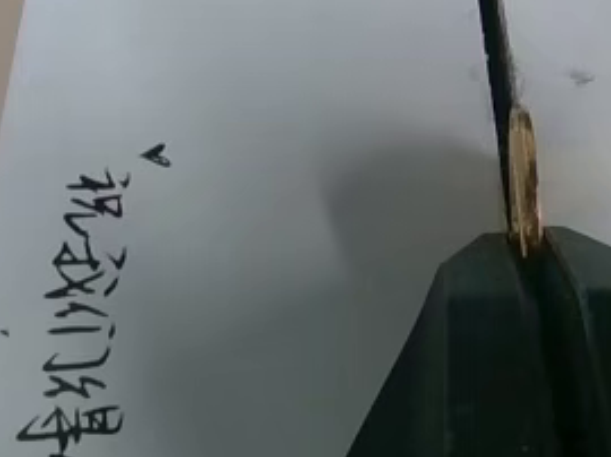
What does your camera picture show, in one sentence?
It shows a dark gripper with a thin dark and tan item at its tip, above a pale surface with black Chinese handwriting on it.
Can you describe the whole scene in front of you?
A pale, whitish surface fills most of the view, with black handwritten Chinese characters running along the left side and a small dark mark near them. On the right, dark gripper jaws reach in from the bottom, with a thin dark stick-like item and a tan, wood-coloured piece at their tip. A soft shadow falls across the middle of the surface.
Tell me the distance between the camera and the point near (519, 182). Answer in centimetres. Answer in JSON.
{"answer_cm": 10.2}
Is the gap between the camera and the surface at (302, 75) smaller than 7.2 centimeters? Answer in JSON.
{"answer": false}
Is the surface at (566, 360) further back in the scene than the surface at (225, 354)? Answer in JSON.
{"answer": false}
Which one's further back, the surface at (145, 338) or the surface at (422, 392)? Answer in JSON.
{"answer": "surface at (145, 338)"}
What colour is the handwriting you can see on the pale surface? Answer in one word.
Black
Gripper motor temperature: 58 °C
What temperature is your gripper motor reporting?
My gripper motor is reporting 58 °C.
